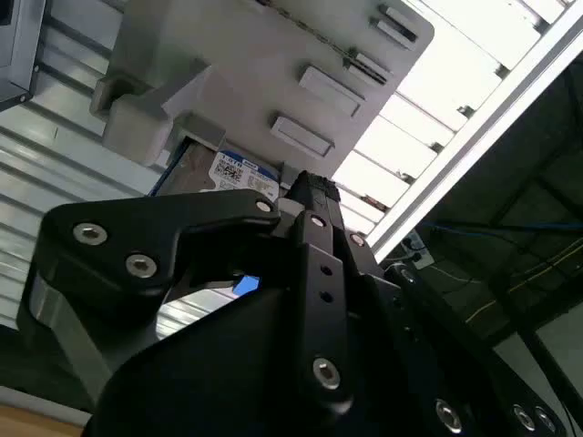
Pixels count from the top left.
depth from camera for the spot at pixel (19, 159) 35 centimetres.
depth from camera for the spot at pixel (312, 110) 31 centimetres.
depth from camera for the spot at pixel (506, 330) 157 centimetres.
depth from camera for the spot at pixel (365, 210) 38 centimetres.
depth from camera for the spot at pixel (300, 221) 12 centimetres.
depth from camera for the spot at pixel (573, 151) 118 centimetres.
